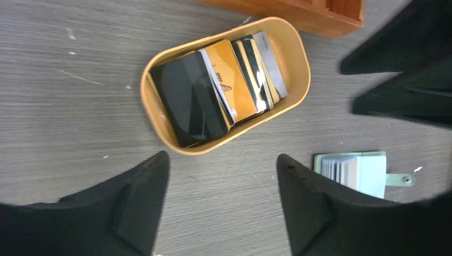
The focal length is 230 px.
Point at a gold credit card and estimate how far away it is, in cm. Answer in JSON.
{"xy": [220, 52], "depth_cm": 24.0}
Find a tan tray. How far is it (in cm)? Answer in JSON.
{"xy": [286, 42], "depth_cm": 27.4}
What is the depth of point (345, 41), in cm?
35.2
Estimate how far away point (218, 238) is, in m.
0.281
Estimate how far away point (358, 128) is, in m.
0.373
